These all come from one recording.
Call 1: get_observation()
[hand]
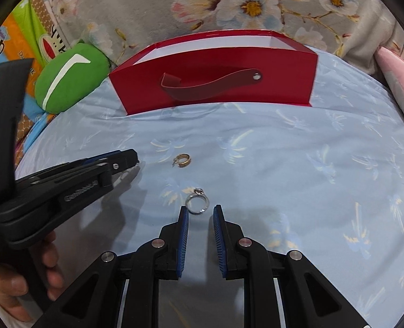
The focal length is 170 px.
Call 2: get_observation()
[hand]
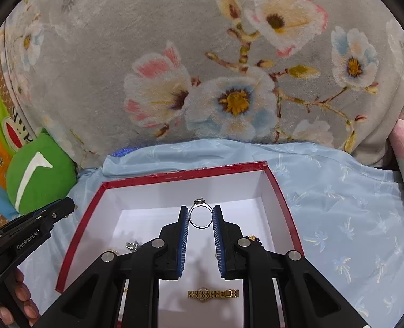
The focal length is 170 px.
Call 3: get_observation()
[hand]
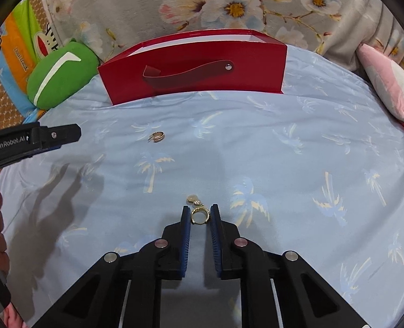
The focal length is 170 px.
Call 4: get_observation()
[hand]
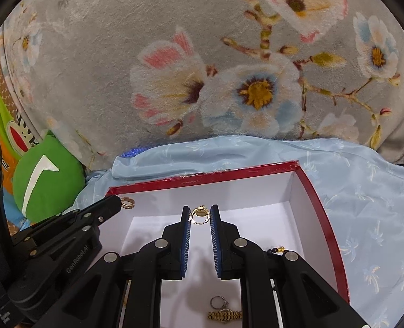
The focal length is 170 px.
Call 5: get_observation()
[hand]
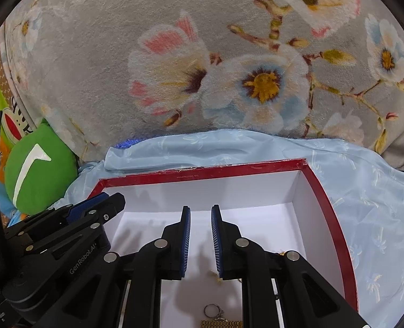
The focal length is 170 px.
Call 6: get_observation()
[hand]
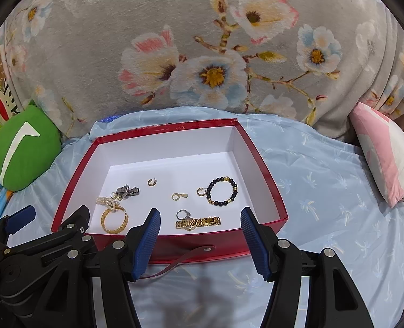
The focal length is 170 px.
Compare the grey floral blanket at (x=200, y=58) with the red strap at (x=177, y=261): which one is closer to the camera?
That would be the red strap.
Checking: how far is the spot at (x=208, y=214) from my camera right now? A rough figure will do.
It's 274 mm away.
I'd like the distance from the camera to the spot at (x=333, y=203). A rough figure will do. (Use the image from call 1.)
It's about 116 mm away.
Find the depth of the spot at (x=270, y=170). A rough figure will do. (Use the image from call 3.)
Somewhere near 146 mm.
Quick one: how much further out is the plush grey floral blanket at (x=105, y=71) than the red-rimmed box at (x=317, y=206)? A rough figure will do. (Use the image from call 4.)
It's 108 mm deeper.
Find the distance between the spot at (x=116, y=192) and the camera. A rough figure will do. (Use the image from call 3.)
Around 146 mm.
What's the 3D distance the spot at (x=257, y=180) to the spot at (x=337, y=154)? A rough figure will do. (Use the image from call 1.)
That's roughly 115 mm.
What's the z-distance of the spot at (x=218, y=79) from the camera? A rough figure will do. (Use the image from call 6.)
Estimated at 397 mm.
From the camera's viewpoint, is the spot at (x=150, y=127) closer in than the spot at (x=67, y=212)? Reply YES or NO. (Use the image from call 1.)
NO
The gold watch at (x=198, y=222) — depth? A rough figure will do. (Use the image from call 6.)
I'd estimate 260 mm.
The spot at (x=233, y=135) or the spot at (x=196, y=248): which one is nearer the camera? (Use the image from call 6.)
The spot at (x=196, y=248), by the look of it.
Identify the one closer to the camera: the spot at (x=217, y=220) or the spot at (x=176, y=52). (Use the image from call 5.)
The spot at (x=217, y=220), by the look of it.
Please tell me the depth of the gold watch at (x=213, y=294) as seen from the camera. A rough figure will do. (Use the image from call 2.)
180 mm from the camera.
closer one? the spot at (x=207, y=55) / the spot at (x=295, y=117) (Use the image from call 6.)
It's the spot at (x=207, y=55).
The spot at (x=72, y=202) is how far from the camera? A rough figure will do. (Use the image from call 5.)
Close to 335 mm.
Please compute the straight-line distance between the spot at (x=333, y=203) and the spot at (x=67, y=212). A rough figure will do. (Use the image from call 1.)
Roughly 198 mm in a straight line.
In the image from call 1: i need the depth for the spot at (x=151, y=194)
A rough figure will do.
It's about 157 mm away.
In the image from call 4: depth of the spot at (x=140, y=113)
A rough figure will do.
Approximately 346 mm.
